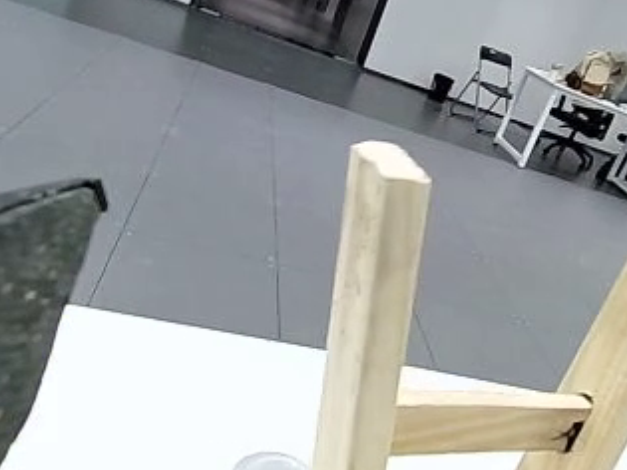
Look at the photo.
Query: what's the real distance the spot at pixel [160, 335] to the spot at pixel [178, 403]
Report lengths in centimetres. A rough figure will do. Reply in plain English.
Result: A straight line from the spot at pixel [160, 335] to the spot at pixel [178, 403] would be 7 cm long.
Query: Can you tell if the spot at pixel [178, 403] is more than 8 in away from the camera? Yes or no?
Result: yes
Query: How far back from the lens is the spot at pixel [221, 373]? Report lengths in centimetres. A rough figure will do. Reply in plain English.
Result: The distance between the lens and the spot at pixel [221, 373] is 46 cm.
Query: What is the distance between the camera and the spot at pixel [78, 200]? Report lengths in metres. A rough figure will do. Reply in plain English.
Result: The spot at pixel [78, 200] lies at roughly 0.10 m from the camera.
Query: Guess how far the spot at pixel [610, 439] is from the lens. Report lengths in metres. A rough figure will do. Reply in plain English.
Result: In camera coordinates, the spot at pixel [610, 439] has a depth of 0.24 m.
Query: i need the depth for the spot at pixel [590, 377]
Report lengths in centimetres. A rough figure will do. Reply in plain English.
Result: In camera coordinates, the spot at pixel [590, 377] has a depth of 25 cm.
